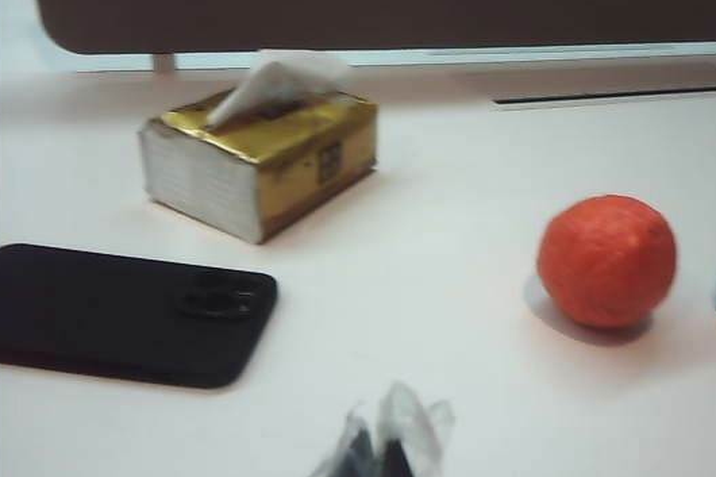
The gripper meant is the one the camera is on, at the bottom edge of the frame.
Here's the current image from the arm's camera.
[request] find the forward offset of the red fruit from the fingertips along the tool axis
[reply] Approx. 195 millimeters.
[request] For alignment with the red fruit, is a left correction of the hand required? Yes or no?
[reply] No.
